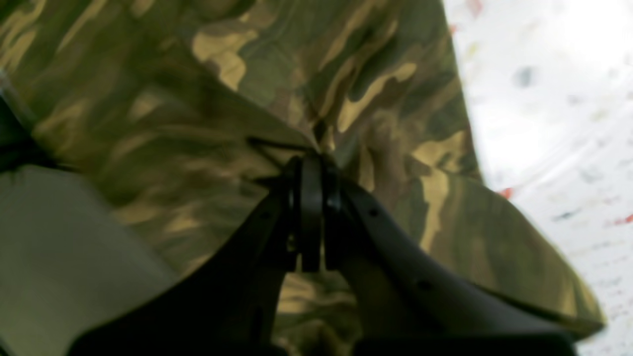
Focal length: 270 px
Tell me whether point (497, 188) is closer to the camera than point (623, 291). Yes
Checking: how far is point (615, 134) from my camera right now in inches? About 7.7 inches
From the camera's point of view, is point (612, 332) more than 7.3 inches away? Yes
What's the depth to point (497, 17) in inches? About 6.8 inches
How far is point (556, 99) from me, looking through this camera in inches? About 7.4 inches
